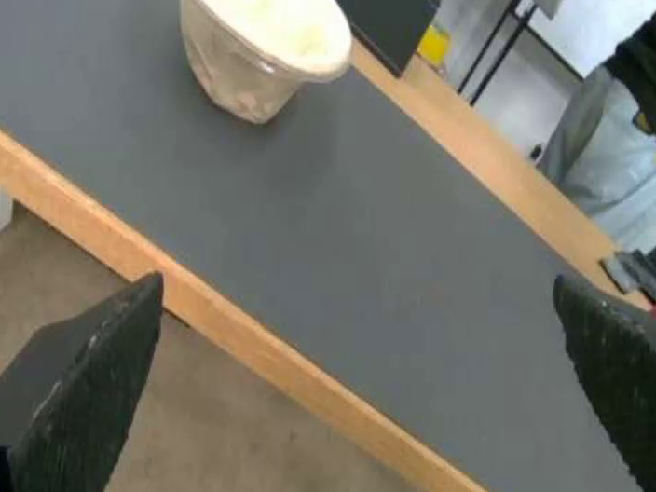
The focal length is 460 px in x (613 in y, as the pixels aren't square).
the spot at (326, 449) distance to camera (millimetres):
1221
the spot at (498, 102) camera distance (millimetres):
2704
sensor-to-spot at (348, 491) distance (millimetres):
1182
